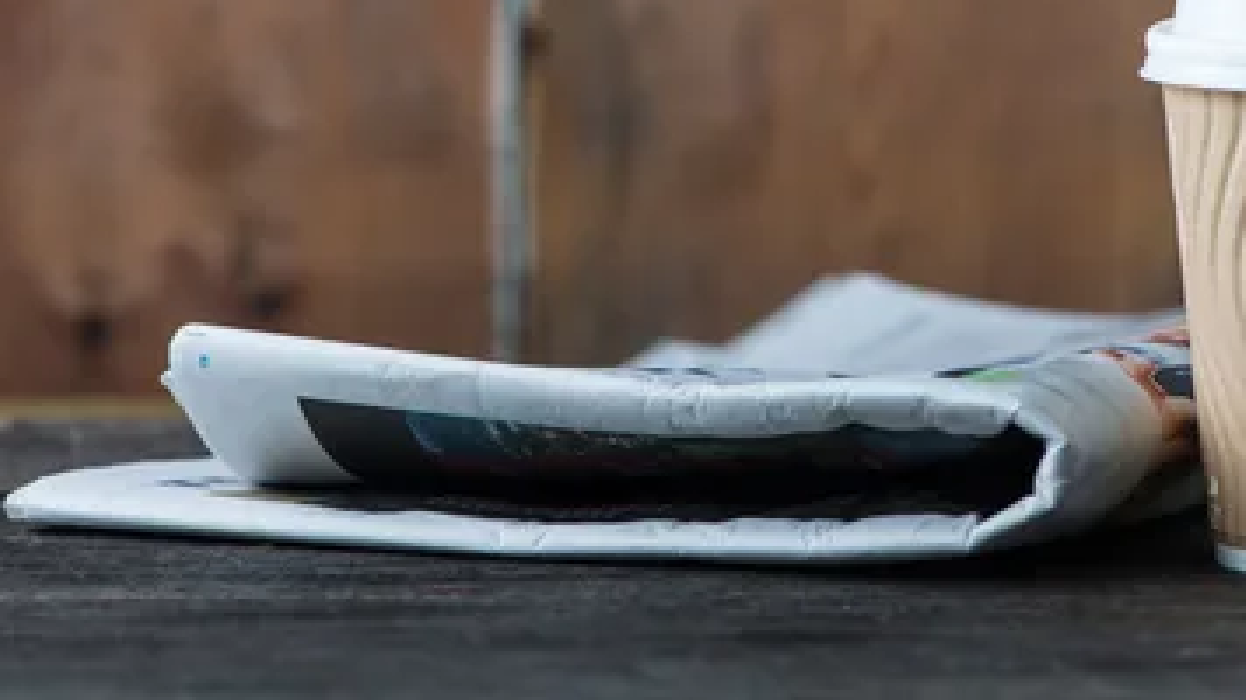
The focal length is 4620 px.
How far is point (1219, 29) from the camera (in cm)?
80.8
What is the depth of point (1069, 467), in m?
0.801
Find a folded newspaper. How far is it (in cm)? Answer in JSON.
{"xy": [680, 442], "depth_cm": 82.4}
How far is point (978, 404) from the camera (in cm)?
80.7
